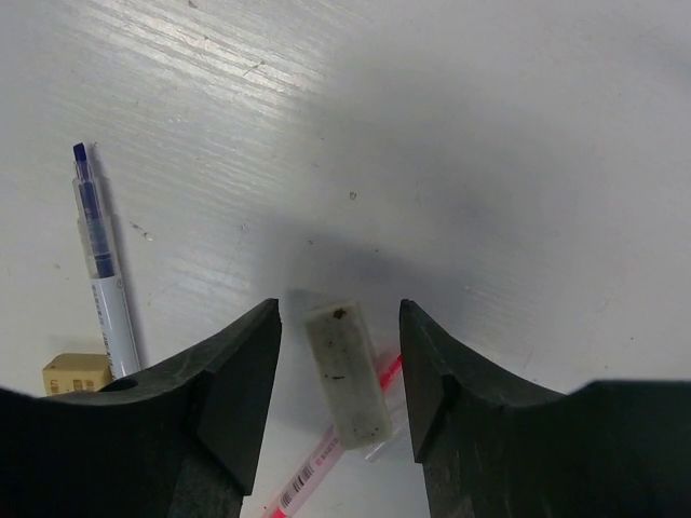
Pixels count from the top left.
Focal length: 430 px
Input: The spot at 247,295 is how far from the camera (cm)?
Output: 15.9 centimetres
Input: Tell me the distance from the viewpoint to the spot at 347,235. Answer in cm.
Output: 15.4 centimetres
Input: is the spot at 90,193 further away than 20 centimetres from cam
Yes or no?
Output: no
